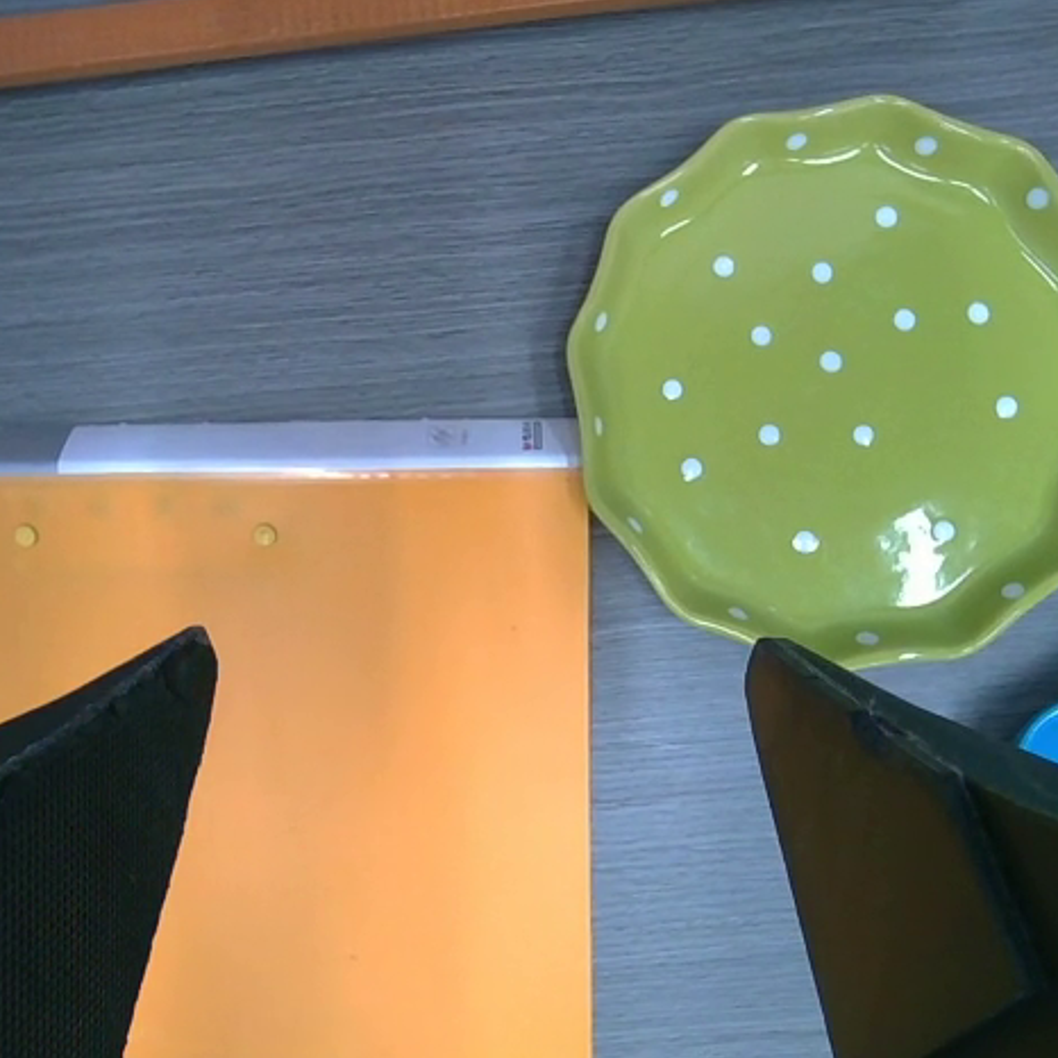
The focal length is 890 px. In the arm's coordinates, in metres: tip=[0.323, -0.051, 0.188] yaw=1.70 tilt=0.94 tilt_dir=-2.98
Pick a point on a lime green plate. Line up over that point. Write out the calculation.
Lime green plate: pixel (861, 389)
Spot straight below the gripper: (509, 621)
Gap right in the picture ≈ 0.125 m
Gap up in the picture ≈ 0.082 m
Picture right, in the arm's axes = (cos(yaw), sin(yaw)) = (cos(1.70), sin(1.70)) = (-0.129, 0.992)
Picture up, in the arm's axes = (-sin(yaw), cos(yaw)) = (-0.992, -0.129)
Move = gap right · picture right + gap up · picture up = 0.125 · (-0.129, 0.992) + 0.082 · (-0.992, -0.129) = (-0.097, 0.113) m
New position = tip + move = (0.323, -0.051) + (-0.097, 0.113) = (0.226, 0.062) m
Distance to move = √((-0.097)² + 0.113²) = 0.149 m
Lined up already (within 0.02 m)? 0.149 ≥ 0.02, so no
